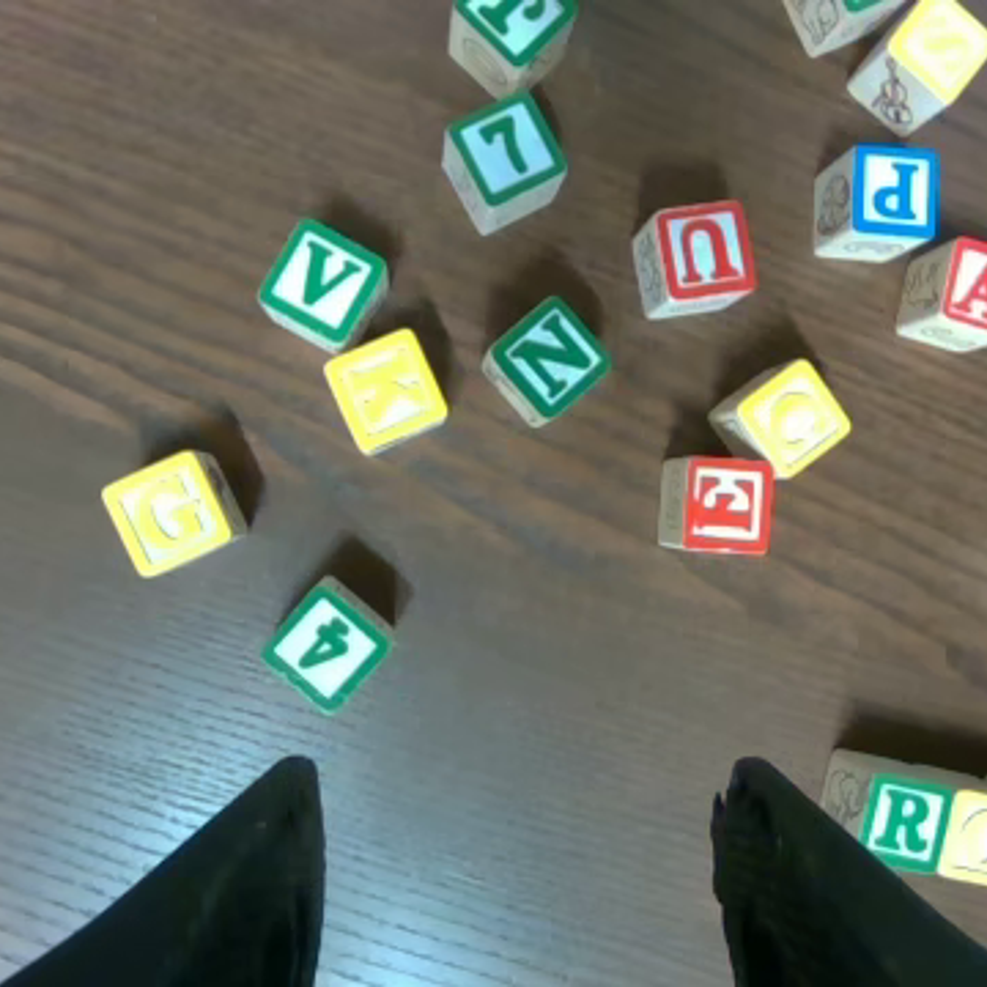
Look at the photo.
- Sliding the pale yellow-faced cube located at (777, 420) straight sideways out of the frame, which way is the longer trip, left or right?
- left
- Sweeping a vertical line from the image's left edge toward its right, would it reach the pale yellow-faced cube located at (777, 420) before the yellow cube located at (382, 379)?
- no
